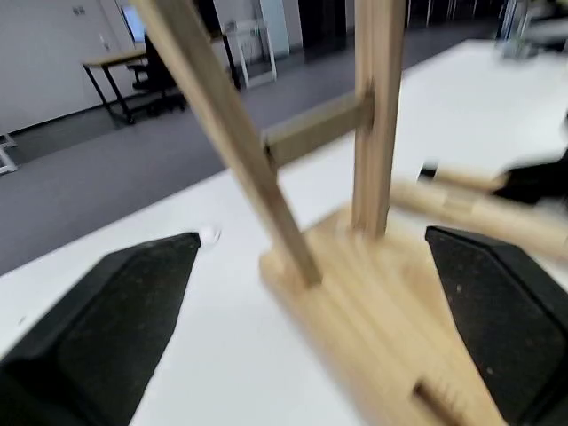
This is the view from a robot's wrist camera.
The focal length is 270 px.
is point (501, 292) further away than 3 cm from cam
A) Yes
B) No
A
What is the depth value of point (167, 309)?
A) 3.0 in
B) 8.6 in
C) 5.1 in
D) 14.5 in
A
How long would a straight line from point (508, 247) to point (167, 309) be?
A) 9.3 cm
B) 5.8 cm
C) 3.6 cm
A
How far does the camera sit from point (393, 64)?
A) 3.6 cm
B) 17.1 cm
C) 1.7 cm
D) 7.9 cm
B
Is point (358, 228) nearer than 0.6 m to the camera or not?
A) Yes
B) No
A
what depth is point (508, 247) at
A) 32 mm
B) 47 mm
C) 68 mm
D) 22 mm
C
